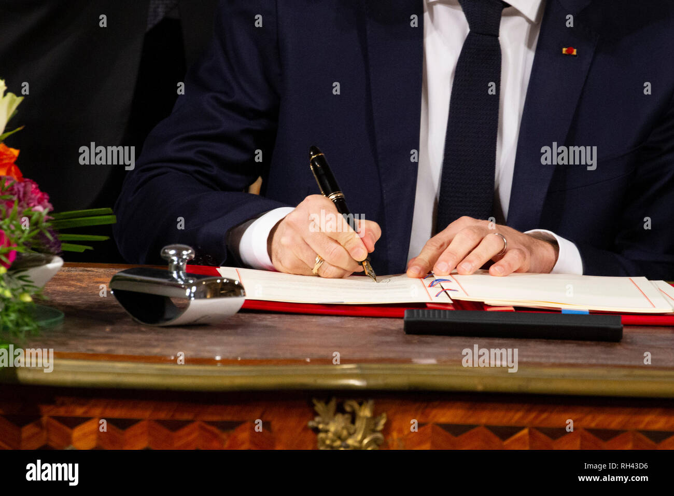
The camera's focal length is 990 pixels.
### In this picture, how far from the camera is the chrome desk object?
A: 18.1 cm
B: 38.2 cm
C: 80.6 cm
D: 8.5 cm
C

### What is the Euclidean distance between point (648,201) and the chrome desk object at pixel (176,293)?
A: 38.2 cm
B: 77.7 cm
B

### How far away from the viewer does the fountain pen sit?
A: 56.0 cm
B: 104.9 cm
B

